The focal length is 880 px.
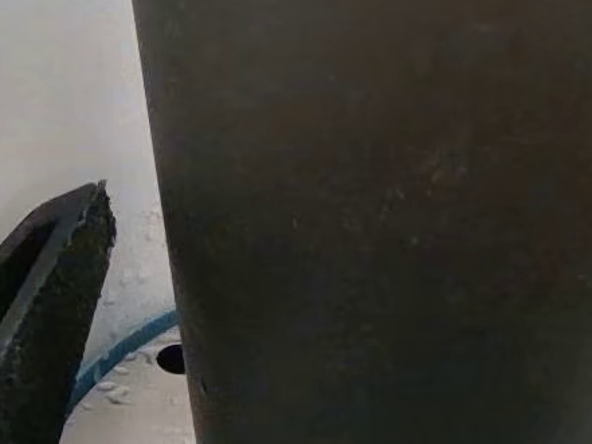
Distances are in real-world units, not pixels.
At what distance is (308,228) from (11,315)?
1.37 inches

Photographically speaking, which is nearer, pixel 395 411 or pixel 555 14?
pixel 555 14

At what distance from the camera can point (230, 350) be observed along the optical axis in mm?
89

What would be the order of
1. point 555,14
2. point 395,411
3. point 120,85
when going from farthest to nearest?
1. point 120,85
2. point 395,411
3. point 555,14

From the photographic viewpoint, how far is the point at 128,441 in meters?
0.14

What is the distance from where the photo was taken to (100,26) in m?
0.13

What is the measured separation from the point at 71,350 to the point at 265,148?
4.2 centimetres

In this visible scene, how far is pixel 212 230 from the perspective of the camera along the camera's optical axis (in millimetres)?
80

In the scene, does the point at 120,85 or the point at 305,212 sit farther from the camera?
the point at 120,85

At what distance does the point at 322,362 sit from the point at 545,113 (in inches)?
1.27

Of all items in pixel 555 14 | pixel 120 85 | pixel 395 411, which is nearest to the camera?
pixel 555 14

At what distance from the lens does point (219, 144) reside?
73 mm

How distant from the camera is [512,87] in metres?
0.06

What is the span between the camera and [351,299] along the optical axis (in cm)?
7.5

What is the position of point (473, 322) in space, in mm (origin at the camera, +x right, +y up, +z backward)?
(15, -9, -74)

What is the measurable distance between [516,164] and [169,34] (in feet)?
0.10

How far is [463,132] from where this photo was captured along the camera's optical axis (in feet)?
0.21

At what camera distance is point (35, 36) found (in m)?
0.11

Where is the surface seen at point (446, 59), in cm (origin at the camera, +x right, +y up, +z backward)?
(1.0, 1.1, -6.0)

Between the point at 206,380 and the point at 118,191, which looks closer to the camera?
the point at 206,380

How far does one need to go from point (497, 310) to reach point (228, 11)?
3.3cm

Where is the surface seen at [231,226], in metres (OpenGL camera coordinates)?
(-0.006, 0.000, -0.078)
